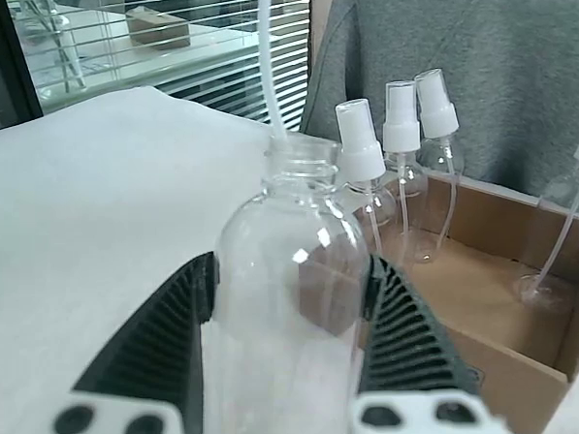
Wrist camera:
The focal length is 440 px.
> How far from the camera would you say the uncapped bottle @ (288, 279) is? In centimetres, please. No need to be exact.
Around 12 cm
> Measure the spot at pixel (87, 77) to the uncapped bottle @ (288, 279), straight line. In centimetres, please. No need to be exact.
Around 77 cm
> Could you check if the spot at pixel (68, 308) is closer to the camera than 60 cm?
Yes
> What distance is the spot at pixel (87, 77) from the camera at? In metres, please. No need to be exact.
Around 0.76 m
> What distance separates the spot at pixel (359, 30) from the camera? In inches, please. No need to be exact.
Around 20 in
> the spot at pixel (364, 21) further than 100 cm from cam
No
